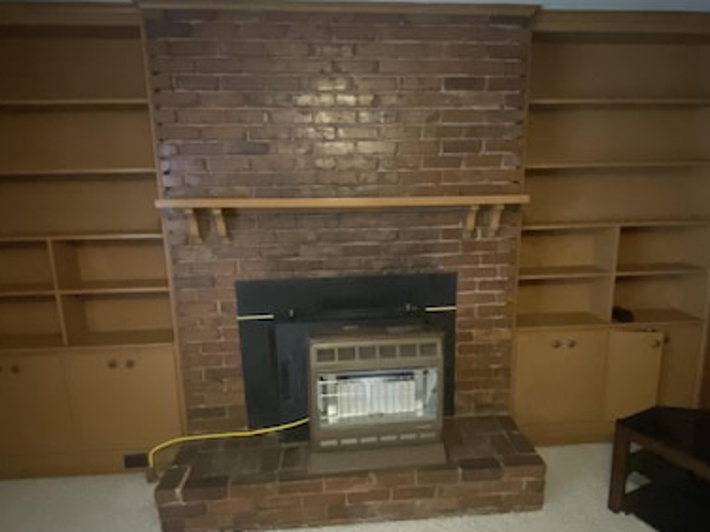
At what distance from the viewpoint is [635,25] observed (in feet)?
8.06

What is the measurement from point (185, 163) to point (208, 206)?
276 millimetres

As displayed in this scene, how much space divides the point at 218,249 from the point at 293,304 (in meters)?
0.47

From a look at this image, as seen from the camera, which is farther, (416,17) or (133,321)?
(133,321)

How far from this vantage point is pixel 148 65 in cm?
239

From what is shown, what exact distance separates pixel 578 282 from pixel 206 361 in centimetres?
221

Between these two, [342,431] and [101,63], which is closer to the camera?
[342,431]

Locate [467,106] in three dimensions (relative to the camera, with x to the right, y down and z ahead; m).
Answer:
(0.57, -0.79, 2.49)

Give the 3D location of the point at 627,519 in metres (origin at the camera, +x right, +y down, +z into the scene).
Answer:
(1.26, 1.17, 2.15)

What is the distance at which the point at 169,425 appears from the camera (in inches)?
106

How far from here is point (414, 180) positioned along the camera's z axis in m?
2.53

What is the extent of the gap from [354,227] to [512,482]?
1453mm

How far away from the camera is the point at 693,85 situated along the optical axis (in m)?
2.80

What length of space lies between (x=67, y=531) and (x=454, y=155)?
2.53 m

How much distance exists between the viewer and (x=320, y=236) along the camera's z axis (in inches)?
101

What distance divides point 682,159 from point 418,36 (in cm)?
162

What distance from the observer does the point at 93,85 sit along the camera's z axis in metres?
2.70

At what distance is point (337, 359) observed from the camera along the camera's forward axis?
222cm

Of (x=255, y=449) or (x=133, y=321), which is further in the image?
(x=133, y=321)

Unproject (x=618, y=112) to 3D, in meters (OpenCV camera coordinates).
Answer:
(1.54, -0.89, 2.84)

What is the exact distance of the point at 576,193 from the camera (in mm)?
2917
